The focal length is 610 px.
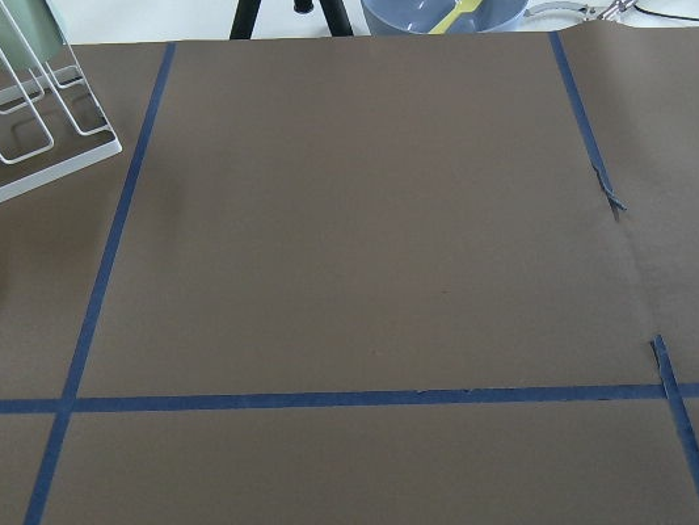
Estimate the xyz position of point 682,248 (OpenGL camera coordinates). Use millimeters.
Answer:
(257, 11, -462)

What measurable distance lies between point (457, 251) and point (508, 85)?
20.5 cm

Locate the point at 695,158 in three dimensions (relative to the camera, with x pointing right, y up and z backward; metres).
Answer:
(0.298, 0.090, -0.514)

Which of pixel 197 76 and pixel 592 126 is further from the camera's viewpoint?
pixel 197 76

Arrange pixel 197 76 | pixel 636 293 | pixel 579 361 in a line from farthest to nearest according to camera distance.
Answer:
1. pixel 197 76
2. pixel 636 293
3. pixel 579 361

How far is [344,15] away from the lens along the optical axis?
25.77 inches

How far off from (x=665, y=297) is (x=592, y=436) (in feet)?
0.416

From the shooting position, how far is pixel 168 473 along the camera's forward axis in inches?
15.16

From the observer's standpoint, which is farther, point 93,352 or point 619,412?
point 93,352

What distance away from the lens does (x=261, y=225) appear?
494mm

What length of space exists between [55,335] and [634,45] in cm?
58.8

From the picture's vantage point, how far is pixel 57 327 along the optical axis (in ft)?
1.471

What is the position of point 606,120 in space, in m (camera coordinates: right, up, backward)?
(0.234, 0.129, -0.544)

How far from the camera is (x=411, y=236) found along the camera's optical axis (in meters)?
0.481

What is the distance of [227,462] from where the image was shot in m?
0.387

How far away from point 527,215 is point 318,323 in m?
0.191

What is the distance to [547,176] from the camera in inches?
20.08

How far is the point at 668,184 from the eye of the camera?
49.9cm

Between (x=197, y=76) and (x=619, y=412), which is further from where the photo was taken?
(x=197, y=76)

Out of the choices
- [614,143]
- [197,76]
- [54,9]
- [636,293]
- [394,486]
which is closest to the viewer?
[394,486]

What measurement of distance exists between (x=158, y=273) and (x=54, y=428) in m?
0.128

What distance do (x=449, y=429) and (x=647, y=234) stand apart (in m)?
0.228

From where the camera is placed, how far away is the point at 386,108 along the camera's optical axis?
56.6 centimetres
